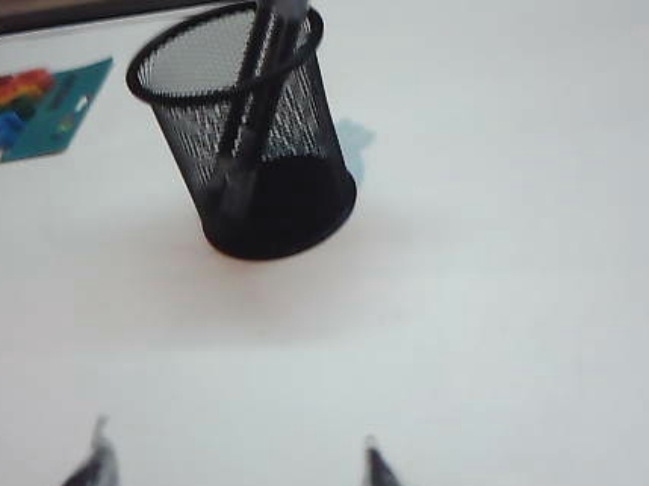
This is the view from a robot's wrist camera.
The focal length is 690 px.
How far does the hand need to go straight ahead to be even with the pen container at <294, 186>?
I'd say 213 mm.
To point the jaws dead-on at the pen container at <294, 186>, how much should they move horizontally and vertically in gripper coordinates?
Shift 1 mm to the right and 84 mm down.
